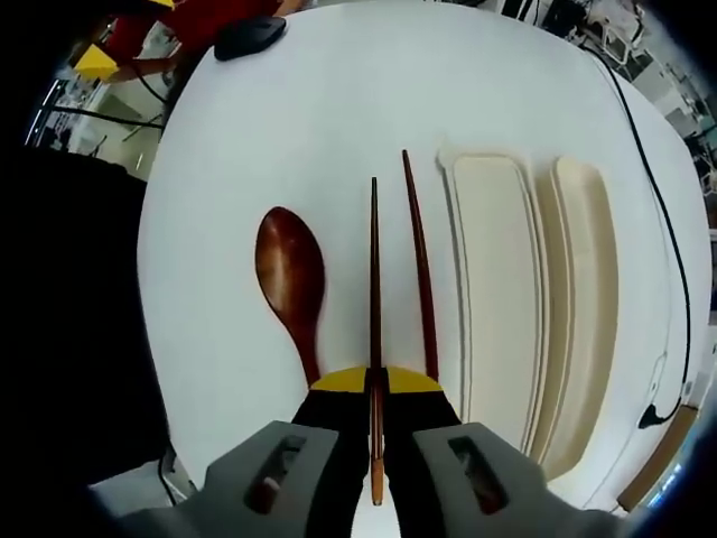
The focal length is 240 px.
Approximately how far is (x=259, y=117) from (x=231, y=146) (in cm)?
3.1

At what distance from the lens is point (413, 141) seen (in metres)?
0.130

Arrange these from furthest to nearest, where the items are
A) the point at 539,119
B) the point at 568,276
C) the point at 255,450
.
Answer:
the point at 539,119
the point at 568,276
the point at 255,450

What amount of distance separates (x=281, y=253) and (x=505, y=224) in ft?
0.408

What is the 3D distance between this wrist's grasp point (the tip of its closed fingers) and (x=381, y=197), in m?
0.091

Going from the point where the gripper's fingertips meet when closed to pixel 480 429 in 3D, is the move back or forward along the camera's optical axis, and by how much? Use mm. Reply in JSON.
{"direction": "back", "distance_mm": 75}

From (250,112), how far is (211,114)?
53 millimetres

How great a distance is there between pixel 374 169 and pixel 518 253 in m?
0.096

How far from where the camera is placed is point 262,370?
4.95 inches

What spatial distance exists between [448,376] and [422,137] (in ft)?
0.466

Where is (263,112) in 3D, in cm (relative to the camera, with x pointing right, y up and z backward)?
(-8.2, 11.4, -14.2)

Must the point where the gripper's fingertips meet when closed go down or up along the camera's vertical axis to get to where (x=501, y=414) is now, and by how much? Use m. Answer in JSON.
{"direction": "down", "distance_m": 0.041}

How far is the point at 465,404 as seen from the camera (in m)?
0.114

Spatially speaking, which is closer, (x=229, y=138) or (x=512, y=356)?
(x=512, y=356)

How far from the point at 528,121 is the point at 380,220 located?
13.9 centimetres

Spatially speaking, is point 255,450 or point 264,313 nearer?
point 255,450

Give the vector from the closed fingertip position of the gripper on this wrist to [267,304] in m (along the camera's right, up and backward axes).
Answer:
(-0.072, 0.030, -0.001)

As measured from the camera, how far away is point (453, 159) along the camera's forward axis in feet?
0.413

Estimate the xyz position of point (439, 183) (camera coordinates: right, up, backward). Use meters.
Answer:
(0.039, 0.045, -0.127)

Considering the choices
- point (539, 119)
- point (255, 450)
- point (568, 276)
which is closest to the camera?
point (255, 450)

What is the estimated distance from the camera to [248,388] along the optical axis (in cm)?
12.6

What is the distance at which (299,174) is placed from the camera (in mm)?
134

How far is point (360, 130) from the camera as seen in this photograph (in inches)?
5.25

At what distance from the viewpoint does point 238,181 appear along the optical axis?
5.42 inches

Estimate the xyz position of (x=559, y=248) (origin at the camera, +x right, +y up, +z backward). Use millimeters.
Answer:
(112, 8, -108)

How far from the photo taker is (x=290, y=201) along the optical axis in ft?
0.435

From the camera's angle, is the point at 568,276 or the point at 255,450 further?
the point at 568,276
